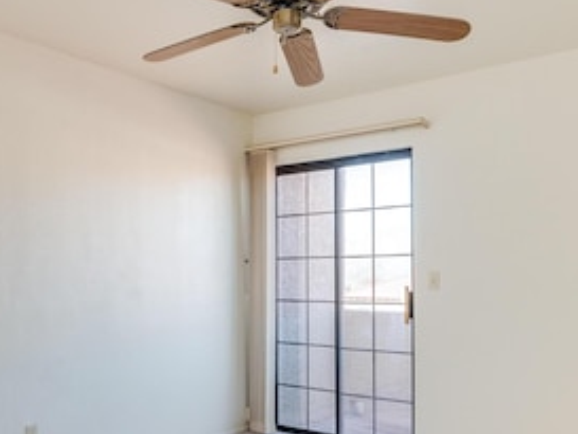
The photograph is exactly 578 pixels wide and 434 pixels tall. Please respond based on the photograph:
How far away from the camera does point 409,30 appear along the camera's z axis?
2.43 metres

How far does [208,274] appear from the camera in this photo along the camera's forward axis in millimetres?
4587

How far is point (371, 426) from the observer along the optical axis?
4467mm

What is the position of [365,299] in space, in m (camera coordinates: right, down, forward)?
(0.52, 0.60, 4.57)

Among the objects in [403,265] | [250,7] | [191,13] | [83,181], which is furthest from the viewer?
[403,265]

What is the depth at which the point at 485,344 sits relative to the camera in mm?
3992

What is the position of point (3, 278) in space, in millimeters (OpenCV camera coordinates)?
(-1521, 326, 3211)

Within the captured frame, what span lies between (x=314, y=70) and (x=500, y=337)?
2131 millimetres

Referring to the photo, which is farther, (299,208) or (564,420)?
(299,208)

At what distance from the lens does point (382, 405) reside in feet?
14.6

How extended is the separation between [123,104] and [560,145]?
260cm

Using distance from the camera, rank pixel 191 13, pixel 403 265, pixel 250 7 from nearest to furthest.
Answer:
pixel 250 7 → pixel 191 13 → pixel 403 265

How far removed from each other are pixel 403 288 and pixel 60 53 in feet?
8.65

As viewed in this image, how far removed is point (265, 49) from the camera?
11.9 ft

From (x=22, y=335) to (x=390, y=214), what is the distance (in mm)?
2548

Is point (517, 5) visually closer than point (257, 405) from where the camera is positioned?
Yes

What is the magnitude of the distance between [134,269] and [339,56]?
1.80m

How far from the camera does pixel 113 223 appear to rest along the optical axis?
388 cm

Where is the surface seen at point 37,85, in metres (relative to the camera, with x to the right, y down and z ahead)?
(-1.41, -0.72, 3.48)

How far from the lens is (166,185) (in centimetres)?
429

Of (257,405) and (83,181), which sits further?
(257,405)

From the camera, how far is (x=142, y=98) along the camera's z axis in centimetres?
416

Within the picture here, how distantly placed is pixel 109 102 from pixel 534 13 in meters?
2.38
